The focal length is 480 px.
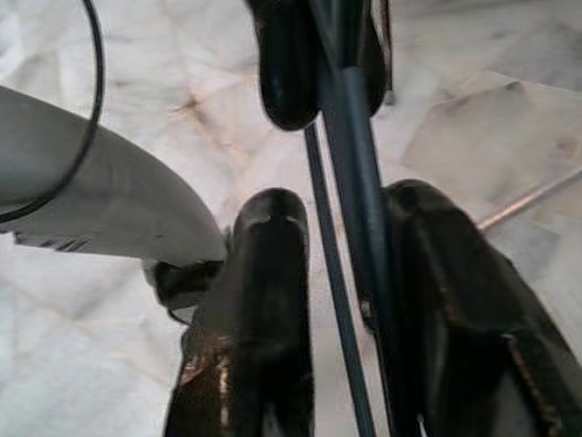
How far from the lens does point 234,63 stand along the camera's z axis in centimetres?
114.7

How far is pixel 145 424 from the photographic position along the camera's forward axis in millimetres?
799

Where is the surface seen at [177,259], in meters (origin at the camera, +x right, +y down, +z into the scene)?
(-0.097, 0.035, 0.410)

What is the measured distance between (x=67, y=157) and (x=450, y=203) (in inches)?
9.90

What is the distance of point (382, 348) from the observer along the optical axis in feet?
0.25

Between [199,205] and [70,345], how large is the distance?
2.120 feet

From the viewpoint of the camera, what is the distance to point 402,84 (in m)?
1.06

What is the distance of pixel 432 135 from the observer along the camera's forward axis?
98.1 centimetres

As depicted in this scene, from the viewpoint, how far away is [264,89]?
0.11 meters

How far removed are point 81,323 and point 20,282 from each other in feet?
0.60

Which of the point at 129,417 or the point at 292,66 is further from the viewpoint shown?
the point at 129,417

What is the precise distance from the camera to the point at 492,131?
0.96 meters

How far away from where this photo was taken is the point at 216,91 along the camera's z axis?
43.68 inches

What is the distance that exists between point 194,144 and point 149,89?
0.728 feet

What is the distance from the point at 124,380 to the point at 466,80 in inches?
36.61

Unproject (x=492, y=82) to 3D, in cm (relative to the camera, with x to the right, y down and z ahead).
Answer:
(44.8, -30.2, 102.6)

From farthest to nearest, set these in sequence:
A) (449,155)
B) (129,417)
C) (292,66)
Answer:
(449,155), (129,417), (292,66)

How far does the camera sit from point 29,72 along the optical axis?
1266 millimetres

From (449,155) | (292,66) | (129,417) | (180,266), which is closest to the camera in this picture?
(292,66)

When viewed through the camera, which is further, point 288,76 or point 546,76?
point 546,76

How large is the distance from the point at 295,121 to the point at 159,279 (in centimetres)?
36.0

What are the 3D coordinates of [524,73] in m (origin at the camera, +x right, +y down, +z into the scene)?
(0.520, -0.324, 1.025)

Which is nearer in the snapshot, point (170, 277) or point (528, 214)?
point (170, 277)
